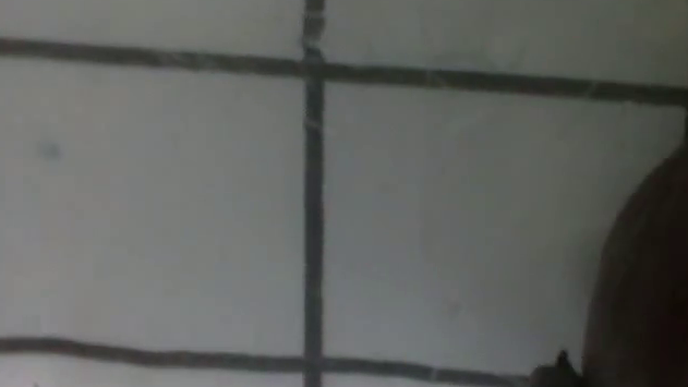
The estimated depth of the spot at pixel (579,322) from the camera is 134 millimetres.
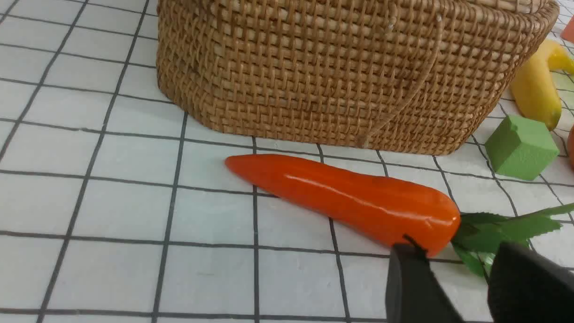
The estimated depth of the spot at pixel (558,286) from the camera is 92 millimetres.
